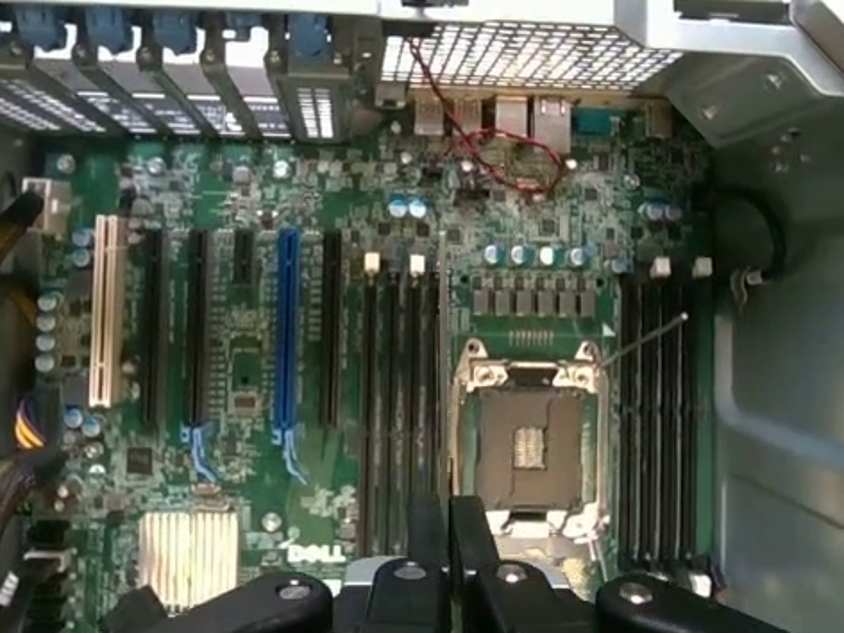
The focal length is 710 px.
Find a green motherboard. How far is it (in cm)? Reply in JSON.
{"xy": [360, 328], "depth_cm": 33.6}
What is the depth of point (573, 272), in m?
0.343
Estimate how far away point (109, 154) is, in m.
0.332
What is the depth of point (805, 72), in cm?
21.2
